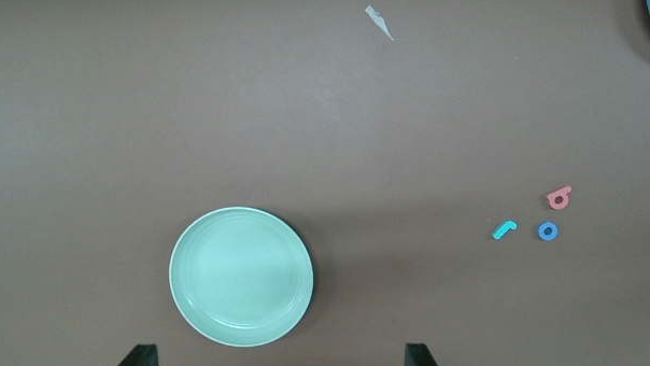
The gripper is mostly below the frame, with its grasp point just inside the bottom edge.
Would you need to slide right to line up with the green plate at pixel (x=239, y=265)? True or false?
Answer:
False
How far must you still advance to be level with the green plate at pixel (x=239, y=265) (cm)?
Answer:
41.7 cm
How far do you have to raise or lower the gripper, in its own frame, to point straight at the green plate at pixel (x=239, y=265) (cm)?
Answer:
7.3 cm down
